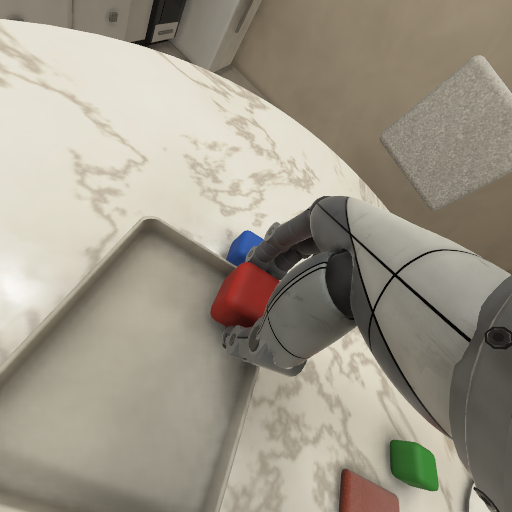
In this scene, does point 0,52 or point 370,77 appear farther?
point 370,77

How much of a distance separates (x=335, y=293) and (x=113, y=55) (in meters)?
0.44

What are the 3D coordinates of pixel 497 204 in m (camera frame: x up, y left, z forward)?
(0.505, -2.368, 2.390)

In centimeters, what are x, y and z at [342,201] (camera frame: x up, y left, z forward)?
(2.5, -4.0, 11.3)

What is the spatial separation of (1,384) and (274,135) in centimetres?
51.8

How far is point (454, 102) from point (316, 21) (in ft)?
5.06

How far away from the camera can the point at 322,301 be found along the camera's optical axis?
0.08 meters

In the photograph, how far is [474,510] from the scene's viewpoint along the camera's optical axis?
13.41 inches

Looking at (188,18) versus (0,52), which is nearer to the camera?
(0,52)

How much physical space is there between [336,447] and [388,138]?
1.30 metres

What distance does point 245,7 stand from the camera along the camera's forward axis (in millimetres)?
1686

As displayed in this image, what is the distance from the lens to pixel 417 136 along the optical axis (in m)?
1.09

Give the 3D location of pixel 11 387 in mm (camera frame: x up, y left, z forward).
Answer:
(-62, 115, 115)

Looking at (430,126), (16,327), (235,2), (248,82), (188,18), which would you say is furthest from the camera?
(248,82)

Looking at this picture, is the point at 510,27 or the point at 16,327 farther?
the point at 510,27

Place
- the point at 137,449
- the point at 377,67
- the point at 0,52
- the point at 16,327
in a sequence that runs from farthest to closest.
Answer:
the point at 377,67, the point at 0,52, the point at 16,327, the point at 137,449

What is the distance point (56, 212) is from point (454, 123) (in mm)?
1368

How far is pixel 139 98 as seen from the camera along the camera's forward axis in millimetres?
327

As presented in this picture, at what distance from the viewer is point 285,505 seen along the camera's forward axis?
0.712 feet

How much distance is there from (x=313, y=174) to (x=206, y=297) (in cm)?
42.9

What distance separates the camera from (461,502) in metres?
0.35

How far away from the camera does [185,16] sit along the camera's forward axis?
168.1 centimetres

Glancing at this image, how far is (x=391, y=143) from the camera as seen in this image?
3.808 ft
